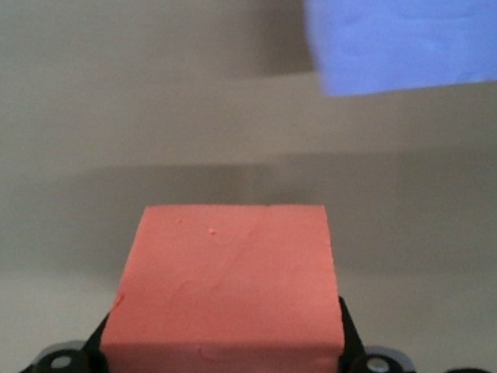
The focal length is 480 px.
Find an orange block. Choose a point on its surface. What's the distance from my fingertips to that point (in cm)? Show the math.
Where the fingertips would meet: pixel (232, 331), depth ≈ 16.4 cm
Orange block: pixel (224, 337), depth ≈ 11.9 cm
Forward = object depth − fingertip depth = 11.9 − 16.4 = -4.5 cm
Right of the fingertips ≈ 0.1 cm
Down from the fingertips ≈ -1.6 cm
Total distance = √(forward² + right² + down²) = √((-4.5)² + 0.1² + (-1.6)²) = 4.8 cm
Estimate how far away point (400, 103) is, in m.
0.205
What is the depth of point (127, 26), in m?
0.191
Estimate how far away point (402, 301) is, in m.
0.267
